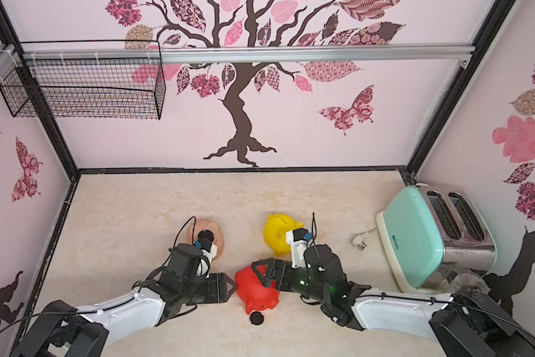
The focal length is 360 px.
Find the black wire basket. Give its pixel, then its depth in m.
(135, 91), 0.832 m
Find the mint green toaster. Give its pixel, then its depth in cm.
(431, 236), 84.8 cm
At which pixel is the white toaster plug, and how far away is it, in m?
(359, 241), 1.029 m
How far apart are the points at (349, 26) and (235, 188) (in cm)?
56.5
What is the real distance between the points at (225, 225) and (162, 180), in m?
0.290
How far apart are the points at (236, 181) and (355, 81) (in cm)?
47.6
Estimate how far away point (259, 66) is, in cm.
100.2
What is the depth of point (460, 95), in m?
1.029
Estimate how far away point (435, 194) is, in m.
0.937
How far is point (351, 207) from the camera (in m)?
1.140
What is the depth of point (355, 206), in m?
1.142
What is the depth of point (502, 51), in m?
0.900
